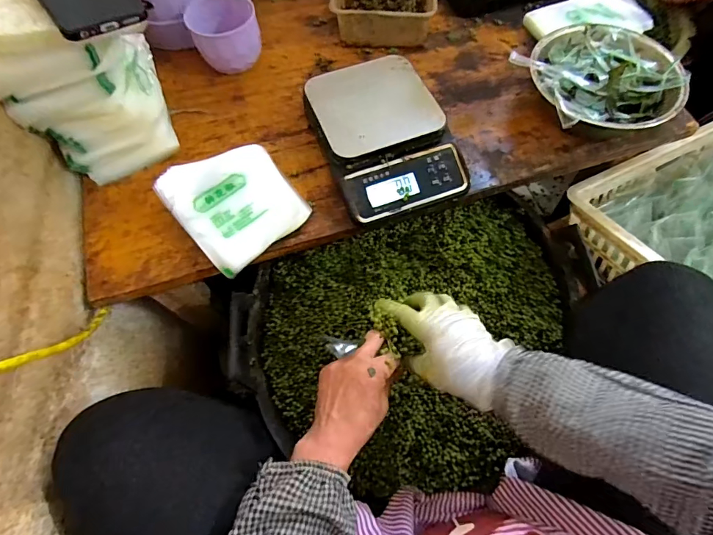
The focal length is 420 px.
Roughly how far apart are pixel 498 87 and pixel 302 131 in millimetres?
287

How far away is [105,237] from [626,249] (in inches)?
25.30

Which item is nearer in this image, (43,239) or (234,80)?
(43,239)

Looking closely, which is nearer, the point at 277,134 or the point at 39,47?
the point at 39,47

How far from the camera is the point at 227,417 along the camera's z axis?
44.4cm

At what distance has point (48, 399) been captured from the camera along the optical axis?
0.393 m

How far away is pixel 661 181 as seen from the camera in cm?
65.0

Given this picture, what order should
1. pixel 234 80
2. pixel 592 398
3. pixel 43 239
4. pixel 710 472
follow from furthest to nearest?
pixel 234 80
pixel 43 239
pixel 592 398
pixel 710 472

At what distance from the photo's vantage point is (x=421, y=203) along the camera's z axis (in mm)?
495

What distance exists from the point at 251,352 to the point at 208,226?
17.3cm

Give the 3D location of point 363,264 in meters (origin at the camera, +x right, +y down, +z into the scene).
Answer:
(0.010, -0.003, 0.578)

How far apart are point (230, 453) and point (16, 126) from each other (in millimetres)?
412

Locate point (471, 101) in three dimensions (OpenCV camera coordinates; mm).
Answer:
(165, -238, 593)

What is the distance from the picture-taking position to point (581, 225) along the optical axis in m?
0.586

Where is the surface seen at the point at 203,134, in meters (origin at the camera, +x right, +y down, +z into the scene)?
(-0.205, -0.179, 0.586)

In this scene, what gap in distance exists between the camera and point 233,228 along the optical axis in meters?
0.485

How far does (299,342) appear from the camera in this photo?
57.0 cm

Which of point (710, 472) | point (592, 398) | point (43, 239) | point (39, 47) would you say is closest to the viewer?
point (710, 472)

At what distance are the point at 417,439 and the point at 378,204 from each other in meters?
0.296

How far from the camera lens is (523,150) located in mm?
536

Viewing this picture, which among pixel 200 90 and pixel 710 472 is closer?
pixel 710 472

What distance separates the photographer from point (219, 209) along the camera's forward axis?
1.616ft

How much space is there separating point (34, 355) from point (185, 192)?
0.228 metres
